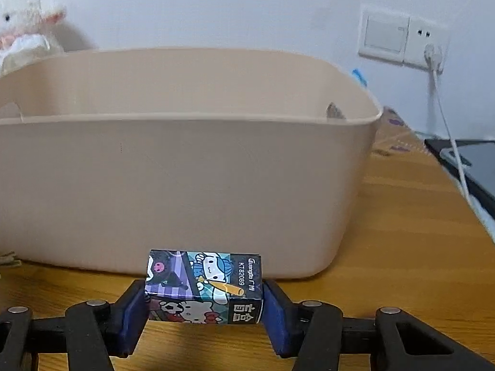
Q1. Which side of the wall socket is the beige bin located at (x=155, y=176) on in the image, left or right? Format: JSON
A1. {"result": "left"}

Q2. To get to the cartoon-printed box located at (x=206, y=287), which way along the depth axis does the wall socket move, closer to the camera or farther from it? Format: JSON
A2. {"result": "closer"}

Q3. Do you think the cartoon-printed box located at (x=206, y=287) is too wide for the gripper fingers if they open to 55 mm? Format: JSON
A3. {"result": false}

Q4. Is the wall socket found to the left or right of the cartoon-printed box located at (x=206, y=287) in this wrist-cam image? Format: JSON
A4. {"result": "right"}

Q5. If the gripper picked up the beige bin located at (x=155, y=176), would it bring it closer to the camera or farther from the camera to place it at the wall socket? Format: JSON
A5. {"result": "farther"}

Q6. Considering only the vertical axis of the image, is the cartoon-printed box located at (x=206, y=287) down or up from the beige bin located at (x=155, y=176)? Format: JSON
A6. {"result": "down"}

